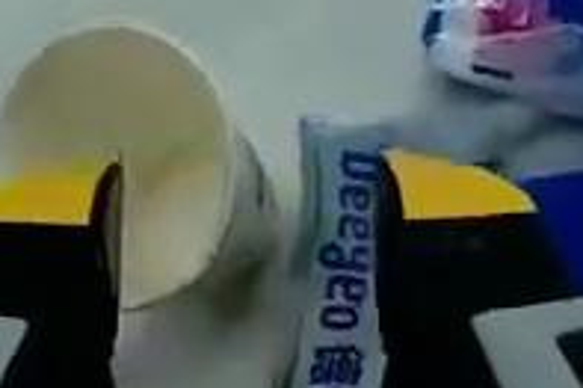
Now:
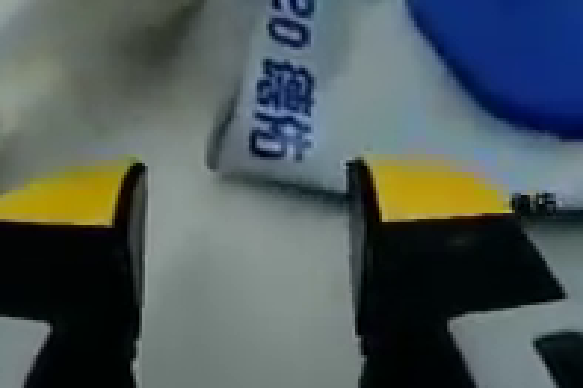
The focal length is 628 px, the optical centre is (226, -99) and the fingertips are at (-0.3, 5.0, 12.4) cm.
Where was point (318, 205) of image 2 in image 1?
out of view
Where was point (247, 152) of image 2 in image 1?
out of view
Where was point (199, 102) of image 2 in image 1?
[256, 371]
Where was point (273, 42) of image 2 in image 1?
[325, 329]
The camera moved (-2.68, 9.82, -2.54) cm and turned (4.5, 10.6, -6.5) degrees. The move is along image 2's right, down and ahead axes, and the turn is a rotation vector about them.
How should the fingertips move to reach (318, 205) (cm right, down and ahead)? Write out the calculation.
Same point in image 1: out of view, so can't triangulate
Depth ≈ 15.0 cm
Right of the camera ≈ 2.4 cm
Down from the camera ≈ 8.0 cm
From the fingertips = (right, down, depth) - fingertips = (2.4, 8.0, 15.0) - (-0.3, 5.0, 12.4) = (2.7, 3.0, 2.6) cm
Between the fingers? no
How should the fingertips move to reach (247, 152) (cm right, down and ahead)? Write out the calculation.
Same point in image 1: out of view, so can't triangulate
Depth ≈ 15.0 cm
Right of the camera ≈ 0.5 cm
Down from the camera ≈ 6.4 cm
From the fingertips = (right, down, depth) - fingertips = (0.5, 6.4, 15.0) - (-0.3, 5.0, 12.4) = (0.8, 1.4, 2.6) cm
Between the fingers? no
